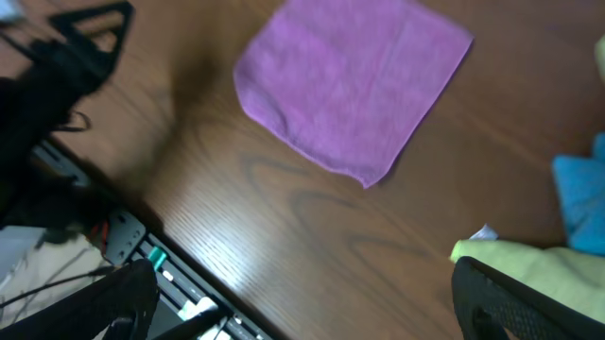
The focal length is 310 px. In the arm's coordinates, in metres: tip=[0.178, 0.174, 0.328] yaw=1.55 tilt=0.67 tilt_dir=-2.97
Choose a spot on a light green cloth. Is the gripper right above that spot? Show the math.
Light green cloth: pixel (561, 272)
Where the gripper would land: (337, 248)
Gap right in the image ~ 0.254 m
Gap up in the image ~ -0.023 m
Image right, in the arm's axes = (cos(yaw), sin(yaw)) = (cos(1.55), sin(1.55)) = (0.021, 1.000)
Image up, in the arm's axes = (-sin(yaw), cos(yaw)) = (-1.000, 0.021)
Move = gap right * image right + gap up * image up = 0.254 * (0.021, 1.000) + (-0.023) * (-1.000, 0.021) = (0.028, 0.254) m
Target = tip + move = (0.178, 0.174) + (0.028, 0.254) = (0.206, 0.428) m
Distance to move = sqrt(0.028**2 + 0.254**2) = 0.256 m
Lined up (within 0.02 m)? 0.256 >= 0.02, so no
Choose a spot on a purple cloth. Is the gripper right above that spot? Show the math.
Purple cloth: pixel (345, 67)
Where the gripper would land: (337, 248)
Gap right in the image ~ 0.017 m
Gap up in the image ~ 0.275 m
Image right, in the arm's axes = (cos(yaw), sin(yaw)) = (cos(1.55), sin(1.55)) = (0.021, 1.000)
Image up, in the arm's axes = (-sin(yaw), cos(yaw)) = (-1.000, 0.021)
Move = gap right * image right + gap up * image up = 0.017 * (0.021, 1.000) + 0.275 * (-1.000, 0.021) = (-0.275, 0.023) m
Target = tip + move = (0.178, 0.174) + (-0.275, 0.023) = (-0.097, 0.197) m
Distance to move = sqrt((-0.275)**2 + 0.023**2) = 0.276 m
Lined up (within 0.02 m)? 0.276 >= 0.02, so no
